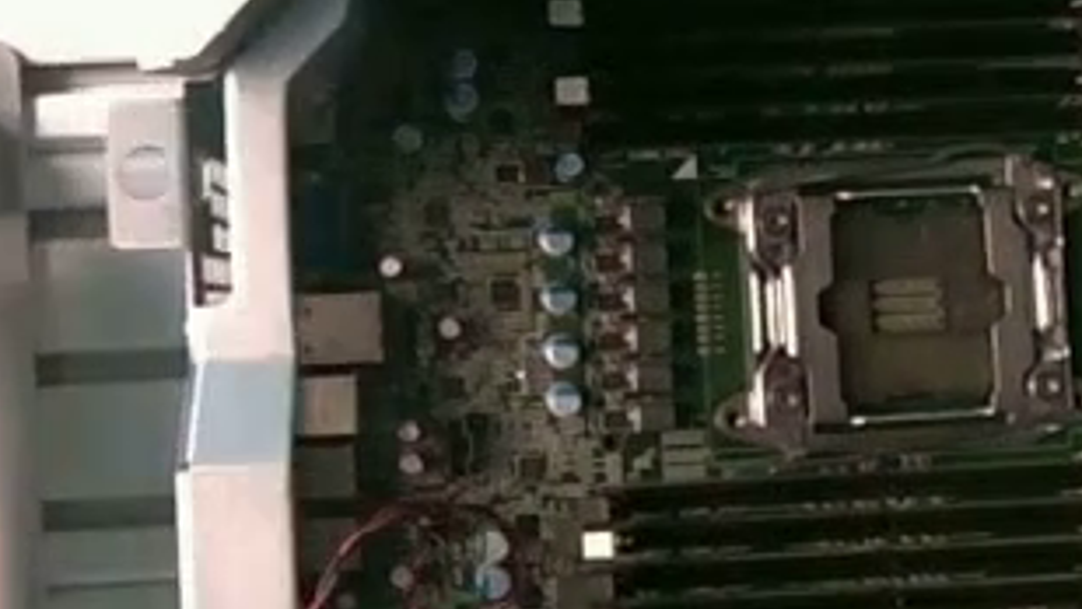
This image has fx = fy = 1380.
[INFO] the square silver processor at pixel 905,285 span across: 0.084 m
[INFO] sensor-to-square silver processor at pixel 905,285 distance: 0.362 m
